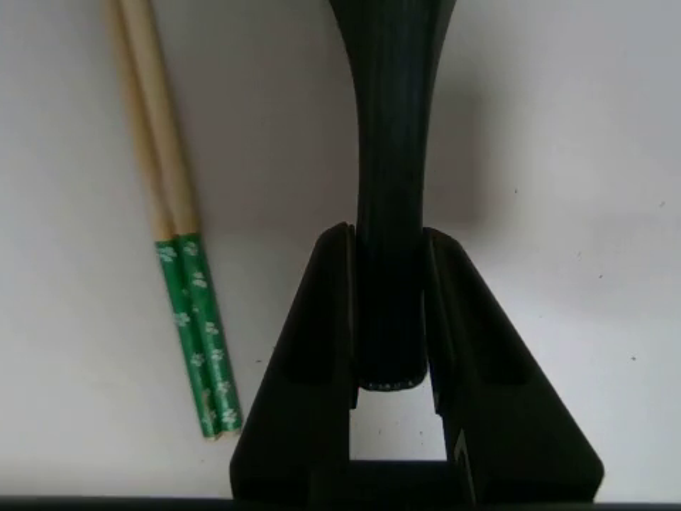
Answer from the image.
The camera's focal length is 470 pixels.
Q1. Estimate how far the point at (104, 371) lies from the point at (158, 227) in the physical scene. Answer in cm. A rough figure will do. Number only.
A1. 6

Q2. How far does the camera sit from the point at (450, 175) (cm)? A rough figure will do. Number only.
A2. 15

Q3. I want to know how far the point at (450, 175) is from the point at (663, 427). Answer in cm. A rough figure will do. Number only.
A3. 14

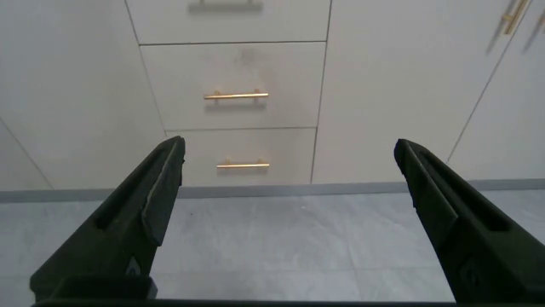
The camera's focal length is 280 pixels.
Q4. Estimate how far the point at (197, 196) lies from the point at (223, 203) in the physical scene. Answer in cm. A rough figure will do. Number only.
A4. 10

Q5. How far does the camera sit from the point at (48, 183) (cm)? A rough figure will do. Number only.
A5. 88

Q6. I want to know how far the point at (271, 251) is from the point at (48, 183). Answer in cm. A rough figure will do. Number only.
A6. 74

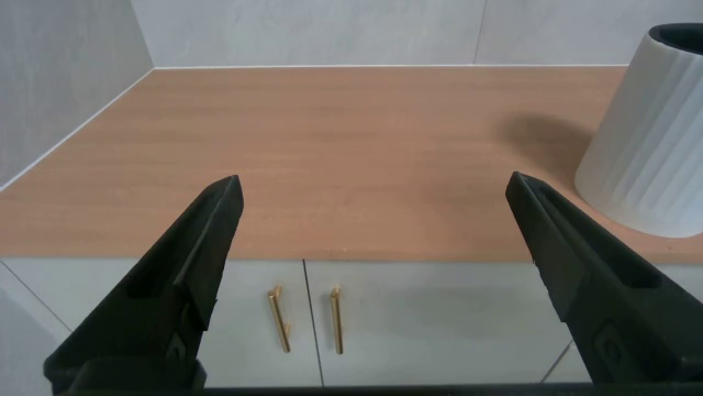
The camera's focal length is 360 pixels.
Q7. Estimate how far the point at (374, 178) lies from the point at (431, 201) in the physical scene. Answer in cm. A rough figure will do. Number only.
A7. 9

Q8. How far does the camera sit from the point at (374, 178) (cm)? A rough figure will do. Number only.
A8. 51

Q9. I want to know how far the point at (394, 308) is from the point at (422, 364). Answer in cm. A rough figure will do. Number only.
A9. 21

